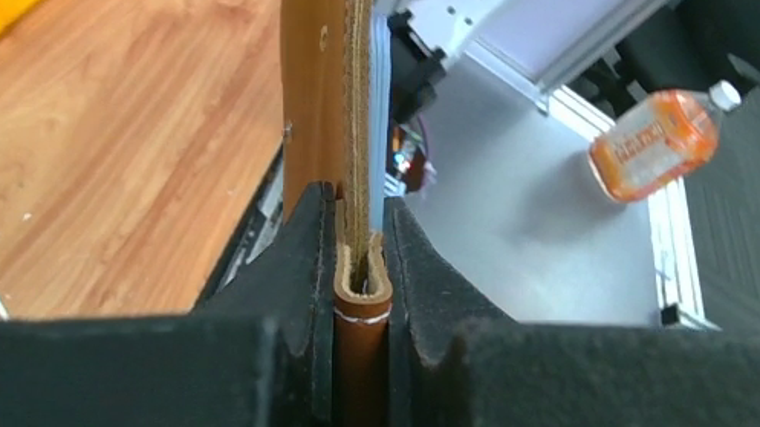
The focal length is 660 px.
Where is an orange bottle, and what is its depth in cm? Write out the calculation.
Pixel: (659, 141)
Edge pixels: (597, 175), (738, 95)
Apparent size = √((738 − 597)² + (175 − 95)²) = 162 px
Physical size ≈ 19.8 cm
Distance = focal length × physical size ÷ apparent size = 660 × 19.8 ÷ 162 = 80.7 cm
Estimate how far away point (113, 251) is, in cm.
49.4
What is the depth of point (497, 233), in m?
0.739
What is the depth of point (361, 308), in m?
0.087
